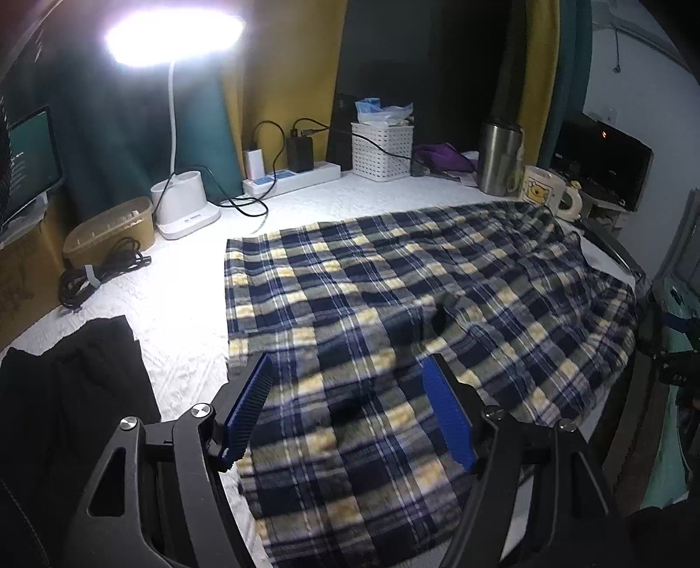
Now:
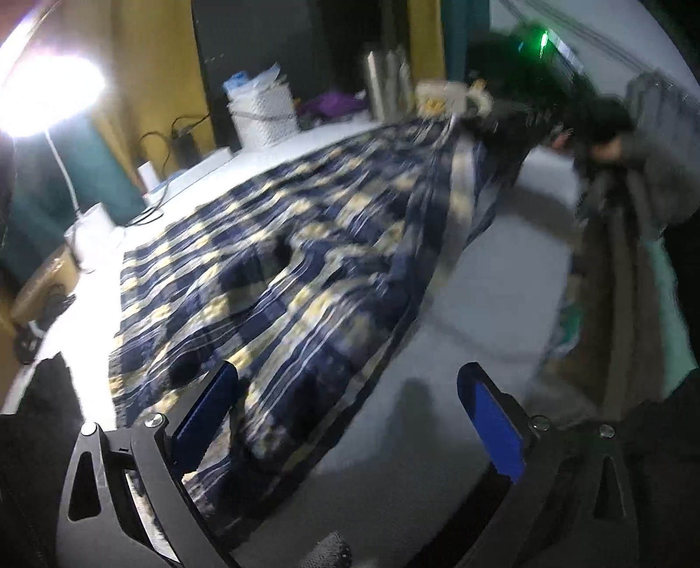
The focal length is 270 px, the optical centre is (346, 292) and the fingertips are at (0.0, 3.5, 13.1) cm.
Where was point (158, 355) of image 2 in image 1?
[304, 383]
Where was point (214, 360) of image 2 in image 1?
[374, 407]
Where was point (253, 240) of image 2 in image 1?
[393, 288]
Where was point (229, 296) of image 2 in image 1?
[396, 351]
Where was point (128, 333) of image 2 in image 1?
[255, 341]
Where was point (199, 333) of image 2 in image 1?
[367, 381]
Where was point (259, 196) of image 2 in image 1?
[391, 240]
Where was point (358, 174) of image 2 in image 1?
[481, 250]
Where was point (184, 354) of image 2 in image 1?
[350, 398]
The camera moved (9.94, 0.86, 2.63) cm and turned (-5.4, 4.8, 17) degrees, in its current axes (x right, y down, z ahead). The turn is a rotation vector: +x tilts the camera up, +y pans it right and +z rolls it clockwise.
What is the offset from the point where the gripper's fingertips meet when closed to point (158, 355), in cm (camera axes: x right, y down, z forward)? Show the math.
Same point in image 1: (304, 383)
Lens distortion: too large to triangulate
Depth: about 14.0 cm
Right of the camera: about -12.2 cm
Down from the camera: about 4.1 cm
Offset = (right, down, depth) - fingertips = (-12.2, 4.1, 14.0) - (0.0, 3.5, 13.1) = (-12.2, 0.6, 0.9) cm
If I closed now, would that point be between the fingertips? no
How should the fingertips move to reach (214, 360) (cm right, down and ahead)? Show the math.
Same point in image 1: (374, 407)
Lens distortion: too large to triangulate
Depth: about 13.6 cm
Right of the camera: about -7.5 cm
Down from the camera: about 3.8 cm
Offset = (right, down, depth) - fingertips = (-7.5, 3.8, 13.6) - (0.0, 3.5, 13.1) = (-7.5, 0.3, 0.5) cm
If I closed now, would that point be between the fingertips? no
